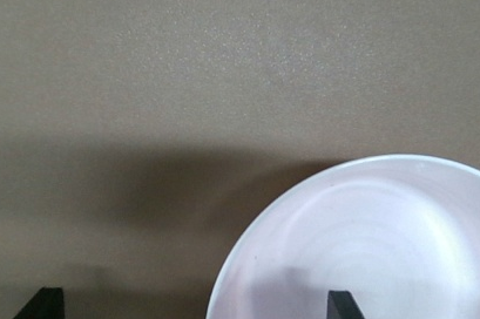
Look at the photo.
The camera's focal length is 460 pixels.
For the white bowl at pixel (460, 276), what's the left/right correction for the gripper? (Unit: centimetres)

right: 10.1

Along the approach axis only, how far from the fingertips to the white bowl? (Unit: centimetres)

1.0

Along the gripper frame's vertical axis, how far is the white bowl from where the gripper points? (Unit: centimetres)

up: 0.4

